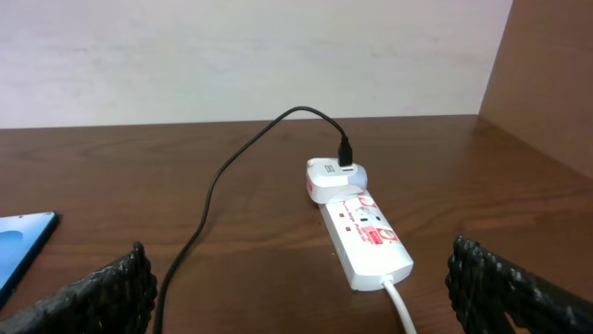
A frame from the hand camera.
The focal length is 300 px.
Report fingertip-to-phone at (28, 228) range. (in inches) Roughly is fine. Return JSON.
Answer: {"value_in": 15}
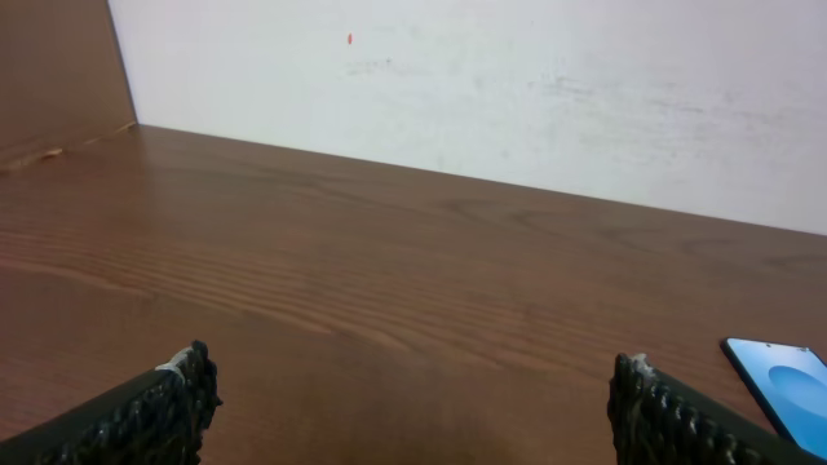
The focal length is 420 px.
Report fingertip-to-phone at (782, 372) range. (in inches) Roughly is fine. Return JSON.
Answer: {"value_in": 15}
